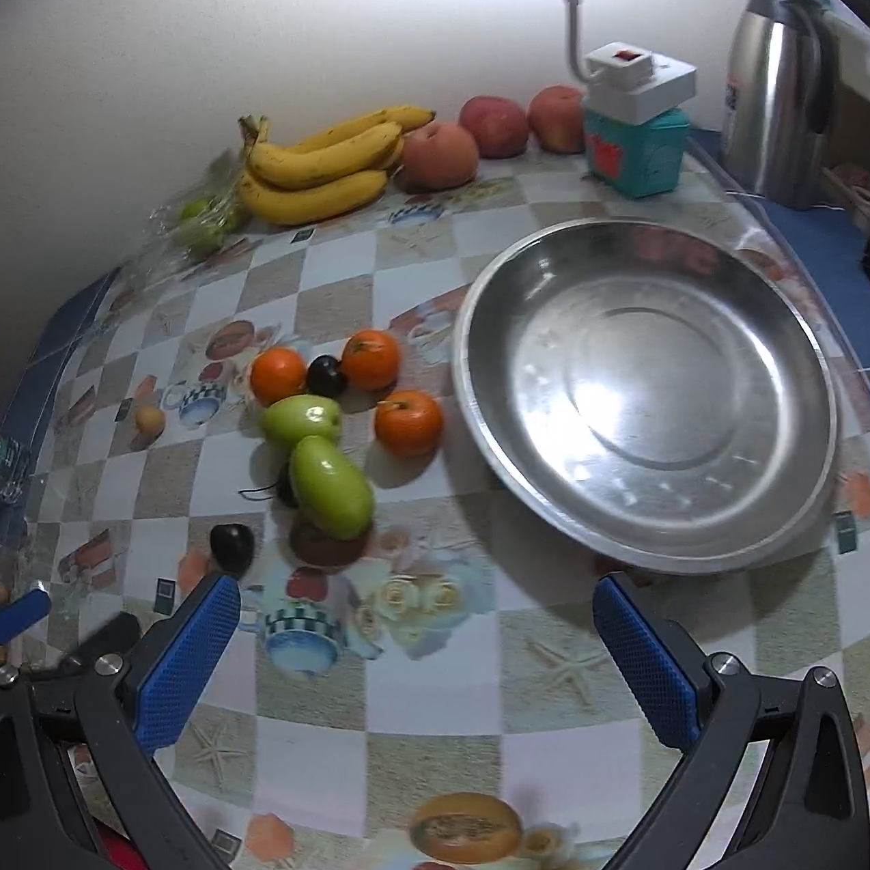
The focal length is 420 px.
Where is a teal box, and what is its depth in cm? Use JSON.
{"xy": [637, 160], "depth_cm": 24.9}
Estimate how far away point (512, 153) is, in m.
0.350
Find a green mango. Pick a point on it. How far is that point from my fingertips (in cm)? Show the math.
Where the fingertips would meet: pixel (416, 570), depth ≈ 12.9 cm
Green mango: pixel (333, 492), depth ≈ 20.1 cm
Forward = object depth - fingertip depth = 20.1 - 12.9 = 7.2 cm
Right of the fingertips ≈ -4.0 cm
Down from the fingertips ≈ -1.8 cm
Total distance = sqrt(forward^2 + right^2 + down^2) = sqrt(7.2^2 + (-4.0)^2 + (-1.8)^2) = 8.4 cm
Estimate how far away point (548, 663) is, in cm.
17.4
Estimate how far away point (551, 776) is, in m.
0.147
